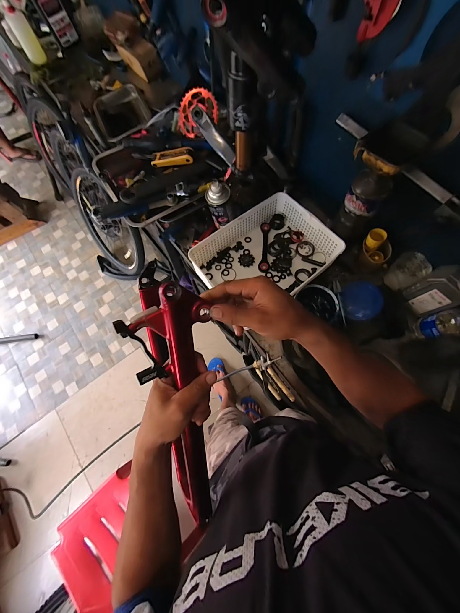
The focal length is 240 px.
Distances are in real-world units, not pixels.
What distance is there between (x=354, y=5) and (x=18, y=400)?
2.139 metres

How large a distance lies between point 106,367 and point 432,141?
169.1cm

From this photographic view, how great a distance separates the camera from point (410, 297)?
0.589 m

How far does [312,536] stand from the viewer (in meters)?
0.211

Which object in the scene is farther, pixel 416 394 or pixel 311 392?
pixel 311 392

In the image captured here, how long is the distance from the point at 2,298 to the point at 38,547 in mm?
1541

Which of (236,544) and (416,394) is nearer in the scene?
(236,544)

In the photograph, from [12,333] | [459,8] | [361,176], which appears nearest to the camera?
[459,8]

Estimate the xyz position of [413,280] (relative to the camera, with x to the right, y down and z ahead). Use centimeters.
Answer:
(46.7, -6.7, 60.6)

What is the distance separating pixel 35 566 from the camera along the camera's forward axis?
1216 mm

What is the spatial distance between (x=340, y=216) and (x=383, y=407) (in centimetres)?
43.6

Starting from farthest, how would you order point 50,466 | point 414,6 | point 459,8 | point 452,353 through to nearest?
point 50,466, point 452,353, point 414,6, point 459,8

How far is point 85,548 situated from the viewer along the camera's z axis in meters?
0.849

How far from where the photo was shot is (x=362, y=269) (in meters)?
0.648

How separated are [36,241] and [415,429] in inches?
96.92

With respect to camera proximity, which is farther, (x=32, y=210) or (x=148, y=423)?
(x=32, y=210)

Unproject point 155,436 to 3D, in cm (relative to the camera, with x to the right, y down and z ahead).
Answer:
(-9.4, 16.4, 29.8)

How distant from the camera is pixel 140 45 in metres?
0.912

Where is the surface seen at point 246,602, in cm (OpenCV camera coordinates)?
(1.2, 22.7, 18.2)

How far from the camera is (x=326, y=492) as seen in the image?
0.811 feet

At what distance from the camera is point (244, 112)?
35.5 cm

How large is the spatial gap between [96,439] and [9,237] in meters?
1.702

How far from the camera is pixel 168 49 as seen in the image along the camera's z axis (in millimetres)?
719
